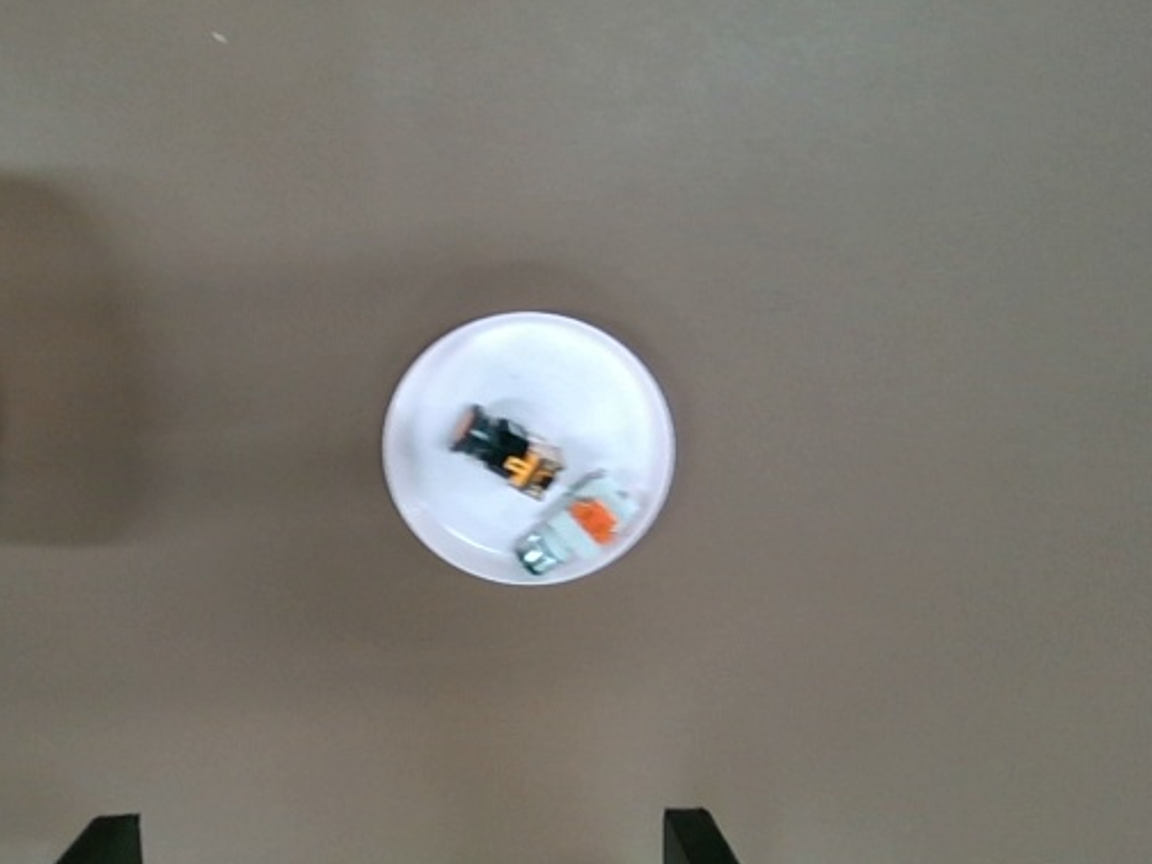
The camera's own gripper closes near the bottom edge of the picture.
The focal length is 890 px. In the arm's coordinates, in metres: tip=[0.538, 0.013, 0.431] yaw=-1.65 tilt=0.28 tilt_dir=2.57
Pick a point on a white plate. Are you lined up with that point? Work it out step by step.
White plate: at (550, 374)
Spot straight below the gripper: (526, 361)
Gap right in the picture ~ 0.016 m
Gap up in the picture ~ -0.009 m
Picture right, in the arm's axes = (cos(yaw), sin(yaw)) = (cos(-1.65), sin(-1.65)) = (-0.079, -0.997)
Picture up, in the arm's axes = (-sin(yaw), cos(yaw)) = (0.997, -0.079)
Move = gap right * picture right + gap up * picture up = 0.016 * (-0.079, -0.997) + (-0.009) * (0.997, -0.079) = (-0.010, -0.015) m
New position = tip + move = (0.538, 0.013) + (-0.010, -0.015) = (0.528, -0.002) m
Distance to move = sqrt((-0.010)**2 + (-0.015)**2) = 0.018 m
Lined up (within 0.02 m)? 0.018 < 0.02, so yes
